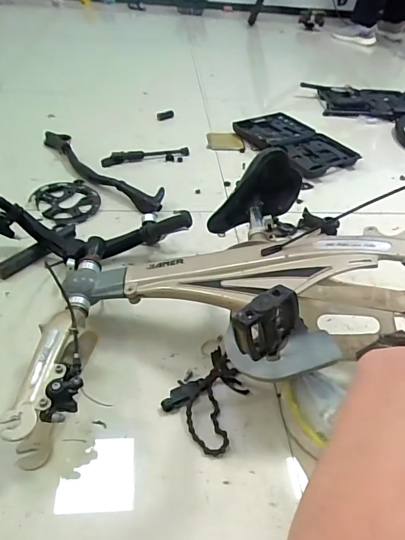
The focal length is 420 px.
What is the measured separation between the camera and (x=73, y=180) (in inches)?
44.99

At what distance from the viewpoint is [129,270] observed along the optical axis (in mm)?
746

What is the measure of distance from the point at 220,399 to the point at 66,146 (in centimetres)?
91.3

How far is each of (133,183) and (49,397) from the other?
2.198ft

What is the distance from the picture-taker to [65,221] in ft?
3.323

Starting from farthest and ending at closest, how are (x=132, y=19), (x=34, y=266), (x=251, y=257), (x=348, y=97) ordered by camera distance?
(x=132, y=19), (x=348, y=97), (x=34, y=266), (x=251, y=257)

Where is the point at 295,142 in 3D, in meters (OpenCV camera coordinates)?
(0.313, -0.426, 1.411)

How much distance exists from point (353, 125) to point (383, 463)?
71.92 inches

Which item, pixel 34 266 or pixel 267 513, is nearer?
pixel 267 513

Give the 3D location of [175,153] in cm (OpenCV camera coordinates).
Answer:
(-8.2, -35.5, 128.0)

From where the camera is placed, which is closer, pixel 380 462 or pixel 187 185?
pixel 380 462

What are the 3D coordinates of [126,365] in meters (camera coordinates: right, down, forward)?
(-0.133, 0.167, 0.735)

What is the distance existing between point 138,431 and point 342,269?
1.272 ft

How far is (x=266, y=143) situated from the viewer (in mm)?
1397

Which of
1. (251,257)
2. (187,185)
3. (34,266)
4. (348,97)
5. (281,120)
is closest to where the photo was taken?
(251,257)

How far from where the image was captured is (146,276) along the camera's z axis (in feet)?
2.385

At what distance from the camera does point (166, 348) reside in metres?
0.763

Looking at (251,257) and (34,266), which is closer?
(251,257)

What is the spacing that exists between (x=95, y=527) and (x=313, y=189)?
1.033 metres

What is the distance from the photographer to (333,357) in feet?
1.918

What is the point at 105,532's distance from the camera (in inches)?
21.49

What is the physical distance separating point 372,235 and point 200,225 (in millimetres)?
544

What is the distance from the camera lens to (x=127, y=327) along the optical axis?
0.795 meters
